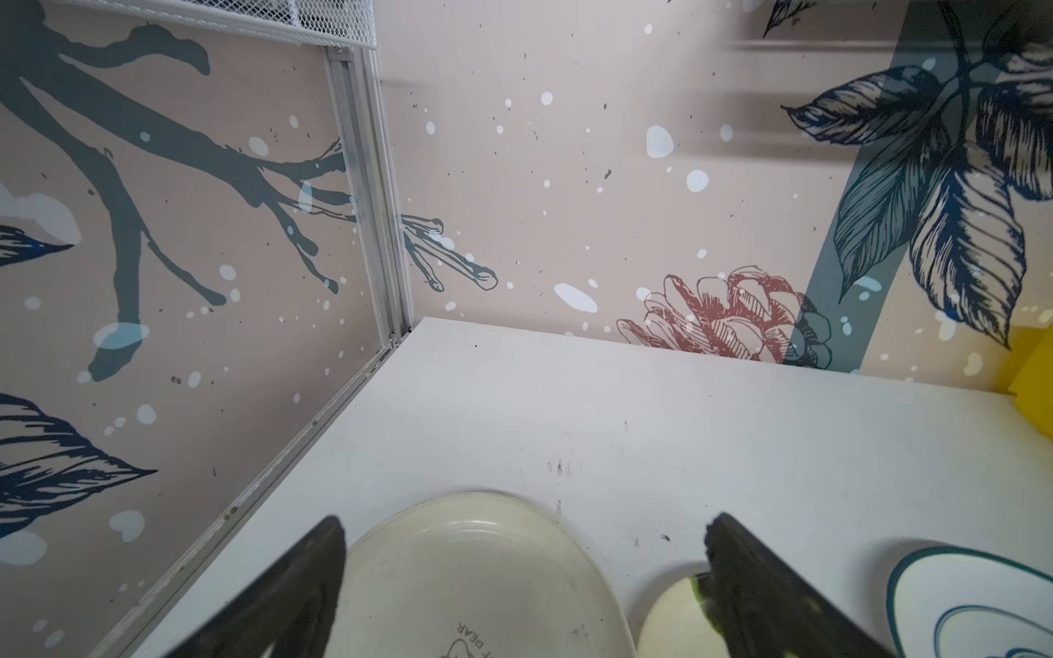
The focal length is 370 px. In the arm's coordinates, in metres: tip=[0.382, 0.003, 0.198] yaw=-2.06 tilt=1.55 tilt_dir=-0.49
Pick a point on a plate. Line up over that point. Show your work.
Plate: at (469, 579)
Spot straight below the gripper: below the picture
Gap right in the picture ≈ -0.029 m
Gap up in the picture ≈ 0.090 m
Picture right, in the arm's axes = (cos(yaw), sin(yaw)) = (cos(-2.06), sin(-2.06)) = (-0.470, -0.883)
Picture up, in the arm's axes = (-sin(yaw), cos(yaw)) = (0.883, -0.470)
Move = gap right · picture right + gap up · picture up = -0.029 · (-0.470, -0.883) + 0.090 · (0.883, -0.470) = (0.093, -0.017) m
Goal = tip + move = (0.382, 0.003) + (0.093, -0.017) = (0.475, -0.014) m
Distance to move = √(0.093² + (-0.017)²) = 0.095 m
Lined up before the move (within 0.02 m)? 0.095 ≥ 0.02, so no
